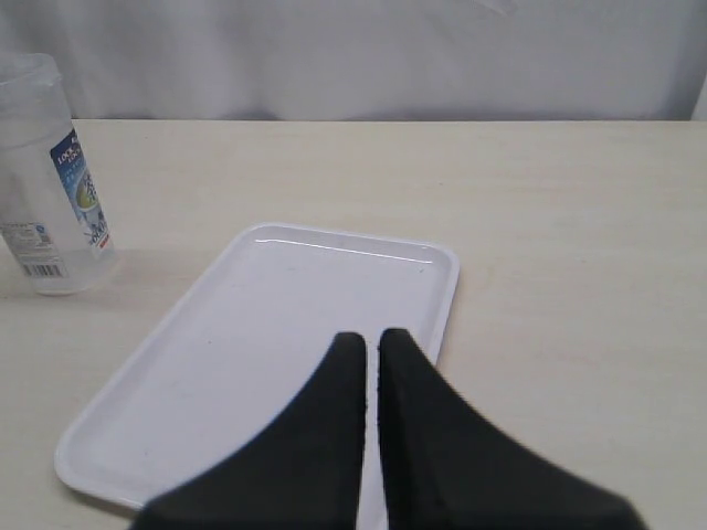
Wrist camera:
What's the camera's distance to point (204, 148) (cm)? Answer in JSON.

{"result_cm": 66.3}

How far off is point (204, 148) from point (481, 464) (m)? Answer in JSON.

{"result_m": 0.646}

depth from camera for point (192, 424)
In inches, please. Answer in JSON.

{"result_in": 13.2}

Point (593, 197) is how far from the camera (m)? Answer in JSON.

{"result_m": 0.527}

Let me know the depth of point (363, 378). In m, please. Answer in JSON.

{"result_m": 0.098}

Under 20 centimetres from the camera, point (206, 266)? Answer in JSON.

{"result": false}

